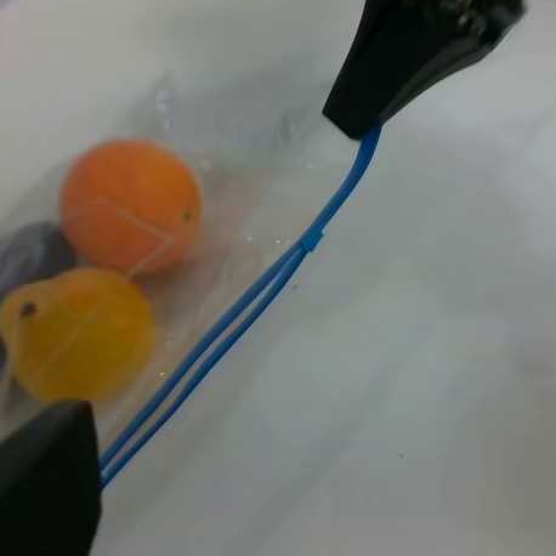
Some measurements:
Prompt: If the robot was trying to centre the yellow pear at pixel (77,330), did its aim overshoot to the left?
A: yes B: no
Response: B

Prompt: Which side of the round orange fruit at pixel (125,216) do I put my fingers on to slide it closer to the gripper, left or right, in the camera view?
A: right B: left
Response: B

Prompt: In a selfie-style mirrored version of this photo, is the yellow pear at pixel (77,330) on the left side?
A: yes B: no
Response: B

Prompt: If the robot must leave behind whichever item appears nearer the bottom of the photo, which of the yellow pear at pixel (77,330) or the round orange fruit at pixel (125,216) does it take?
A: the round orange fruit B: the yellow pear
Response: A

Prompt: In OpenGL-style texture coordinates with v = 0 at the bottom of the image, which has the smaller v, the round orange fruit at pixel (125,216) or the yellow pear at pixel (77,330)?
A: the round orange fruit B: the yellow pear
Response: B

